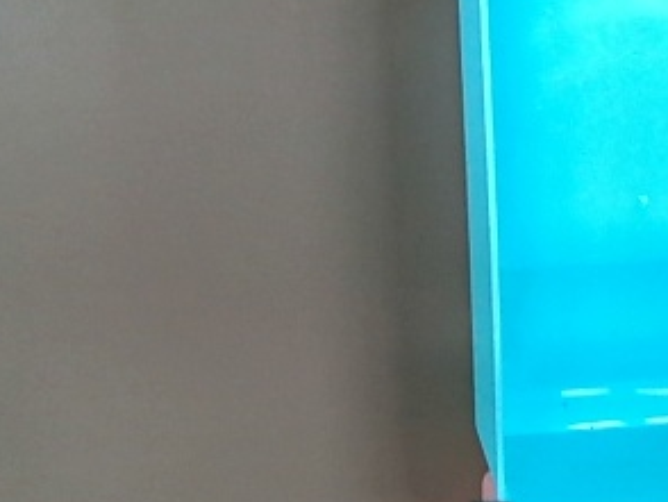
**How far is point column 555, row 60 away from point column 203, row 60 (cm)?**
22.1

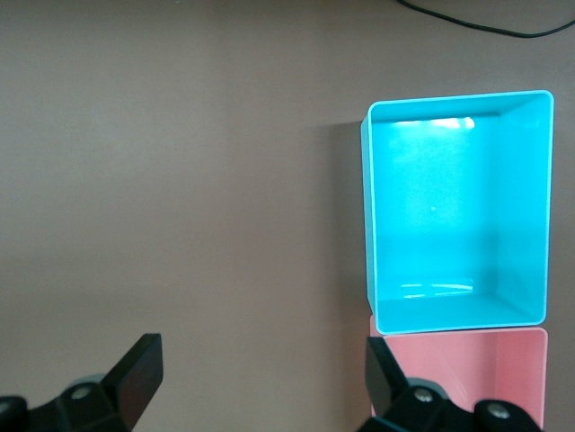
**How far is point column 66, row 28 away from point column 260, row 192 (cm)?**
39.5

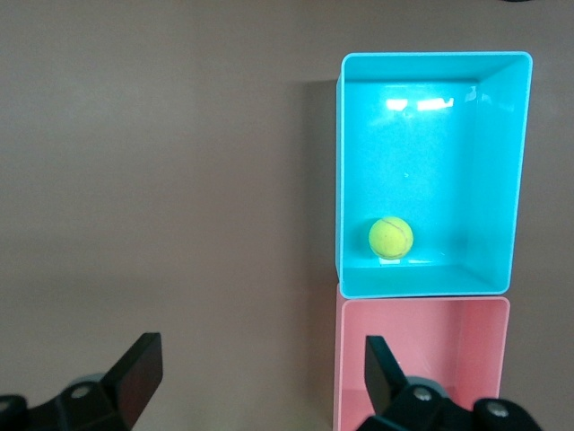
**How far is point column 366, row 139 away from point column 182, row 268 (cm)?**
36.1

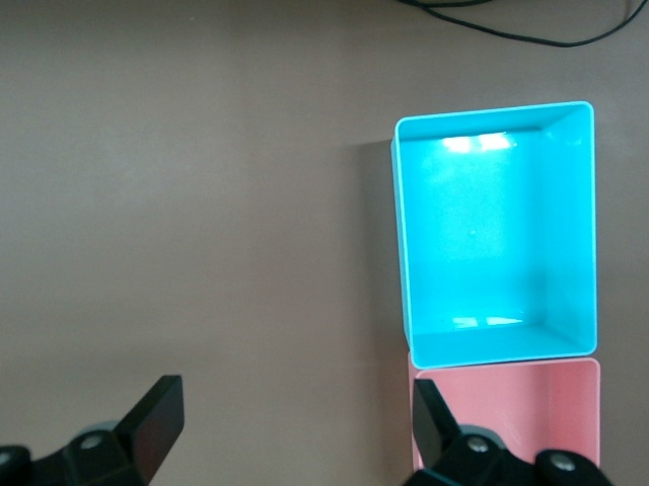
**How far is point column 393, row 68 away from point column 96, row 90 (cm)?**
43.8

